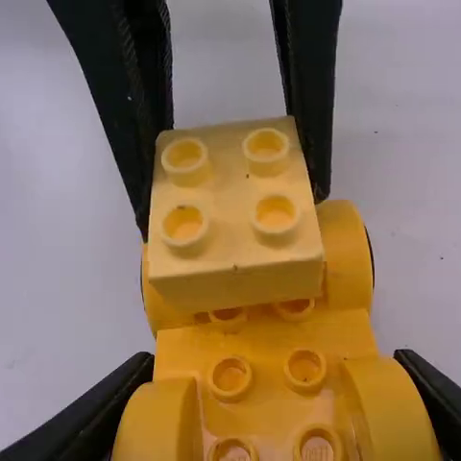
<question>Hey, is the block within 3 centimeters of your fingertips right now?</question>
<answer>no</answer>
